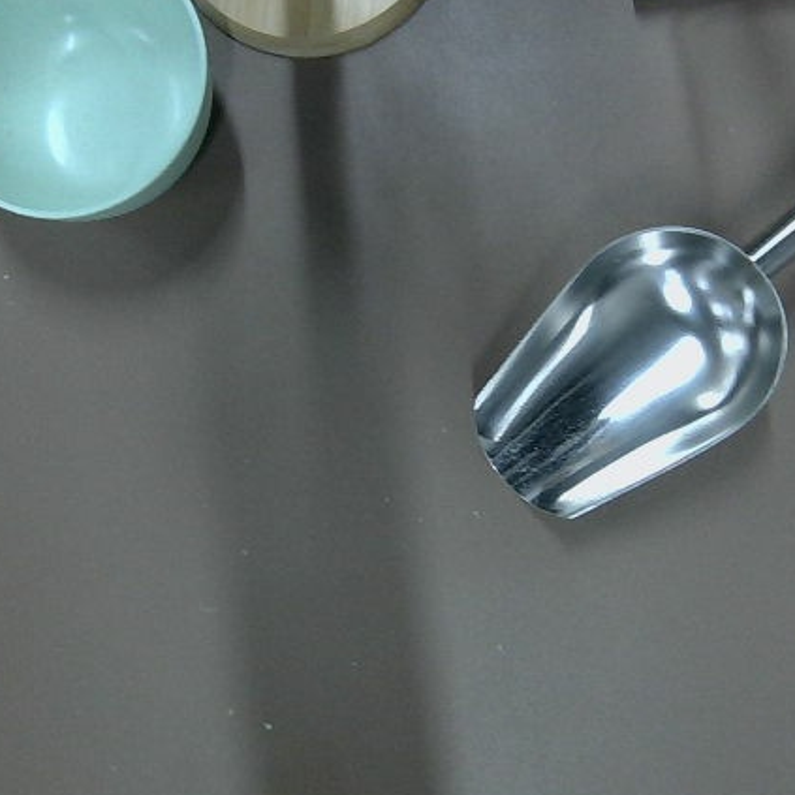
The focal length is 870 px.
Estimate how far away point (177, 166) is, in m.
0.41
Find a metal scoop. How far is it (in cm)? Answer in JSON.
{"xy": [653, 358], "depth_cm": 39.7}
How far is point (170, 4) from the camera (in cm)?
41.5
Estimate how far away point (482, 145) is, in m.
0.44
